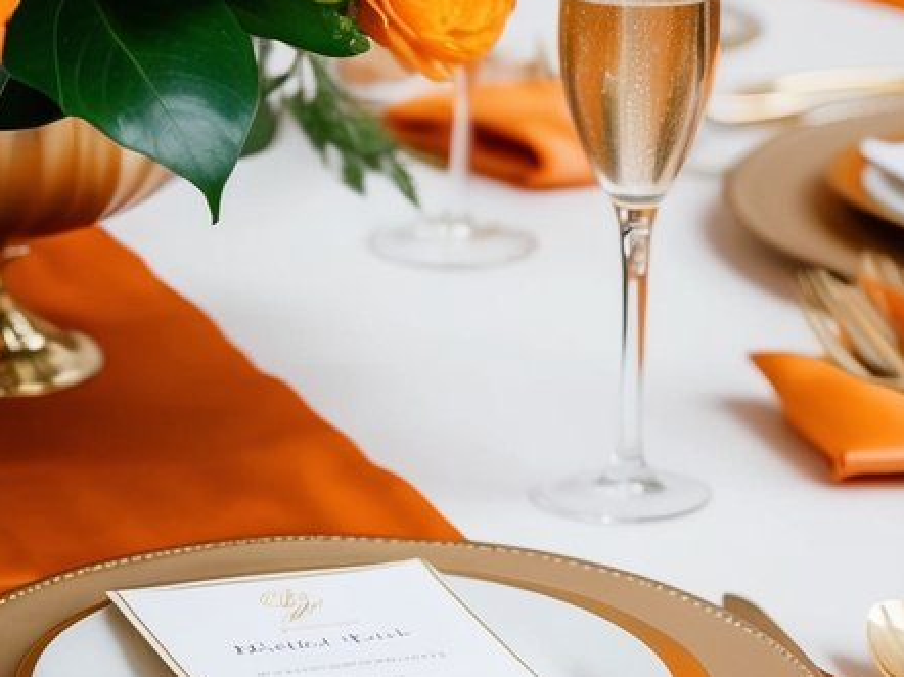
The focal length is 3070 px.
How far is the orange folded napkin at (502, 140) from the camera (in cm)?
172.0
